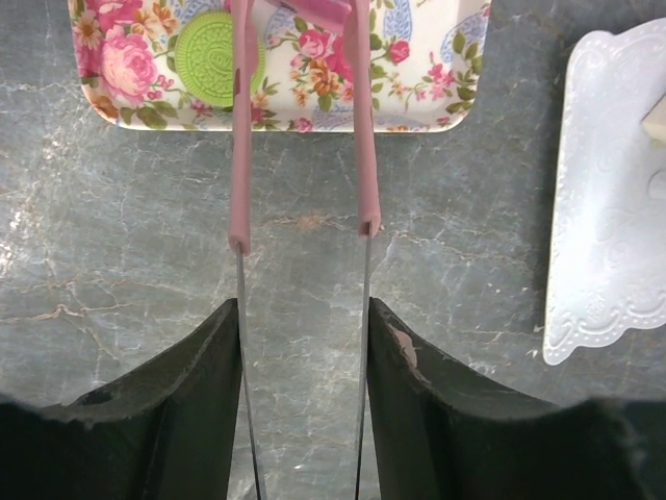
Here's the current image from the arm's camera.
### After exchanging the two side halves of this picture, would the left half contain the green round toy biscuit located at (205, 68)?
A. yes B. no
B.

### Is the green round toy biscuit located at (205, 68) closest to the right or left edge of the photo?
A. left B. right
A.

